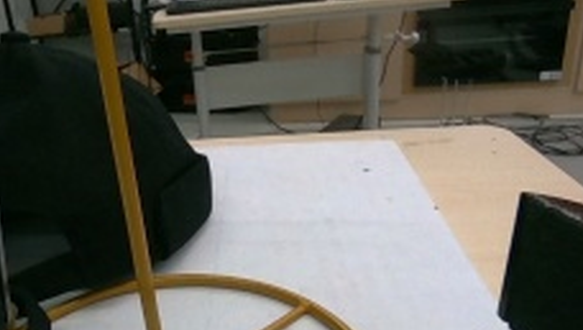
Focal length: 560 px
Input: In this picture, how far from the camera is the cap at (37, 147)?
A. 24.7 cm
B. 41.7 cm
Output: A. 24.7 cm
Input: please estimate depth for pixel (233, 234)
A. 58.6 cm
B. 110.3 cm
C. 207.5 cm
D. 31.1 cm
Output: D. 31.1 cm
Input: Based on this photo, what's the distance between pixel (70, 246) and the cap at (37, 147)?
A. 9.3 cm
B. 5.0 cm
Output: B. 5.0 cm
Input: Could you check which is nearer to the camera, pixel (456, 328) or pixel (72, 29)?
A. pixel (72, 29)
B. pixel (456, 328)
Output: B. pixel (456, 328)
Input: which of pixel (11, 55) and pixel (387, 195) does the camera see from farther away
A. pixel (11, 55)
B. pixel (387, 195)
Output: B. pixel (387, 195)
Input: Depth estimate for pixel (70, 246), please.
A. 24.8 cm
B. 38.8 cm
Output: A. 24.8 cm
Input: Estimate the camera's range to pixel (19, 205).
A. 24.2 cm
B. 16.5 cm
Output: A. 24.2 cm
